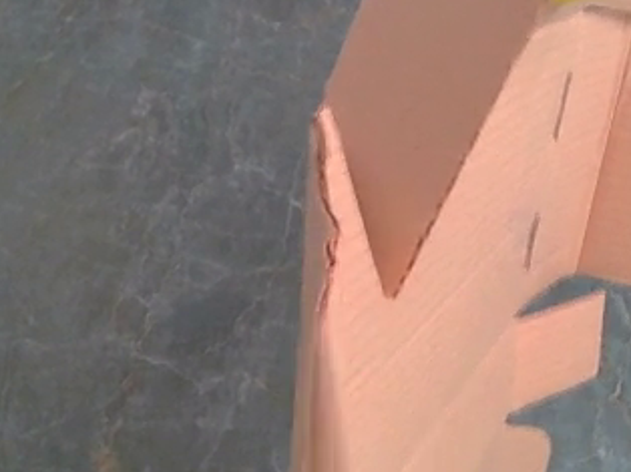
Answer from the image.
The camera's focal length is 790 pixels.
> In three-dimensional space, how far apart are the point at (x=535, y=97) and the point at (x=115, y=227)?
Straight line: 12.6 inches.
> quick q: the point at (x=149, y=163) farther from cam than the point at (x=623, y=246)? Return a boolean.
True
> depth of the point at (x=388, y=404)
6.4 inches, roughly.
> depth from camera for the point at (x=300, y=55)
Roughly 22.9 inches.
